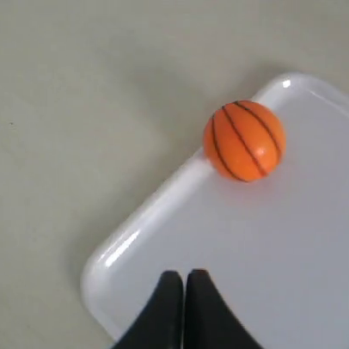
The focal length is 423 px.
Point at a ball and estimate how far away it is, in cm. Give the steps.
Position in the image: (245, 141)
Opposite edges: (215, 112), (273, 170)
Size in pixels = √((273 − 215)² + (170 − 112)²) = 82 px
Real size ≈ 5.8 cm
Depth = focal length × real size ÷ size in pixels = 423 × 5.8 ÷ 82 = 29.9 cm
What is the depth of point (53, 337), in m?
0.289
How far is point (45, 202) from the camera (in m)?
0.332
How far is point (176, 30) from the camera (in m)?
0.401
